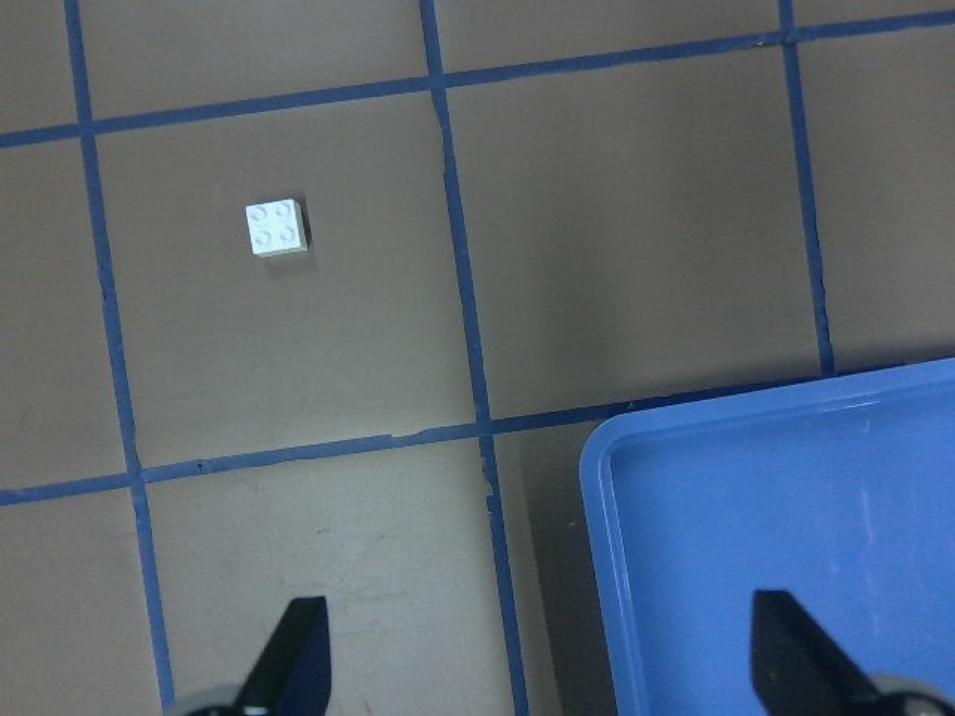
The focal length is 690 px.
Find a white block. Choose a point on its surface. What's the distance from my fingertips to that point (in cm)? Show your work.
Where the fingertips would meet: pixel (535, 608), depth ≈ 16.0 cm
White block: pixel (276, 230), depth ≈ 45.2 cm
Ahead = object depth - fingertip depth = 45.2 - 16.0 = 29.2 cm
Right of the fingertips ≈ -14.6 cm
Down from the fingertips ≈ -14.3 cm
Total distance = √(ahead² + right² + down²) = √(29.2² + (-14.6)² + (-14.3)²) = 35.6 cm
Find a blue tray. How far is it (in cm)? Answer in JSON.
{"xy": [811, 491], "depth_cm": 47.7}
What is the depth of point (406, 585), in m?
0.475
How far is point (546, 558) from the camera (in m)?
0.476
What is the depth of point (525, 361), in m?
0.474
